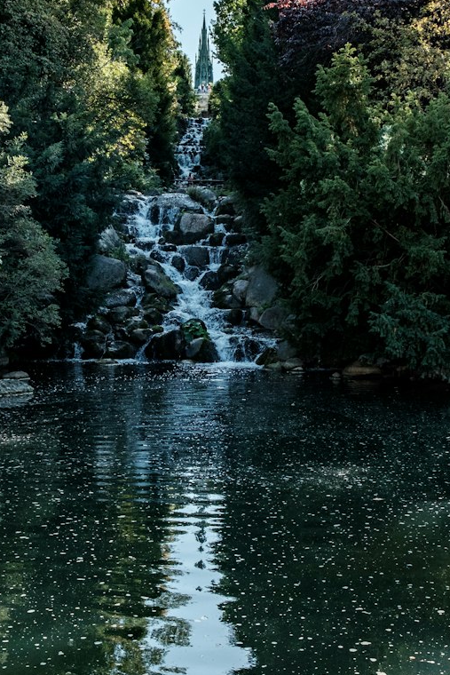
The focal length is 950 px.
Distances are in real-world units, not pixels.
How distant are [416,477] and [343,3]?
740 inches

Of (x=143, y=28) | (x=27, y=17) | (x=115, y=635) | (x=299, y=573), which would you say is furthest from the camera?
(x=143, y=28)

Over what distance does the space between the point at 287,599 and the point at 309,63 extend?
79.5 ft

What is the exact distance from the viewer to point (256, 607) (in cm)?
793

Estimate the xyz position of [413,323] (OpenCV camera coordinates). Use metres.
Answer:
(4.37, -0.33, 22.13)

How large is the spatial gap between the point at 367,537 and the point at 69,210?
60.0 feet

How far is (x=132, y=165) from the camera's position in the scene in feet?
102

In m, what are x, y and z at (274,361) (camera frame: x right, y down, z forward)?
(1.35, 0.66, 26.01)

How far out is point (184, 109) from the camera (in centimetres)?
6249

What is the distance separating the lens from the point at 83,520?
1053cm

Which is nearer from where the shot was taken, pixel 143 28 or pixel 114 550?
pixel 114 550

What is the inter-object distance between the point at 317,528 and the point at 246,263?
21475 millimetres

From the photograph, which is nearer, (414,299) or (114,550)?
(114,550)

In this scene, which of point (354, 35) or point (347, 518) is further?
point (354, 35)

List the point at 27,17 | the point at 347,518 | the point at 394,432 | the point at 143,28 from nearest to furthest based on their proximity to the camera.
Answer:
the point at 347,518, the point at 394,432, the point at 27,17, the point at 143,28

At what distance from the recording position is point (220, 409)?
18695 millimetres

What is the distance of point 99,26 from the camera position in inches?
1230

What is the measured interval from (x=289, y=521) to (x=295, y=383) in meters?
12.6

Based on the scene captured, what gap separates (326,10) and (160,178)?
15844 millimetres

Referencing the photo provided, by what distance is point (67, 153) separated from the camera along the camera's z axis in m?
26.7

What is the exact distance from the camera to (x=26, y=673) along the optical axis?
6.59 metres

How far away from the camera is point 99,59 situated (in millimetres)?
30552

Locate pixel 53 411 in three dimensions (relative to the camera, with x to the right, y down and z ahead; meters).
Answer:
(-3.35, 1.44, 18.48)
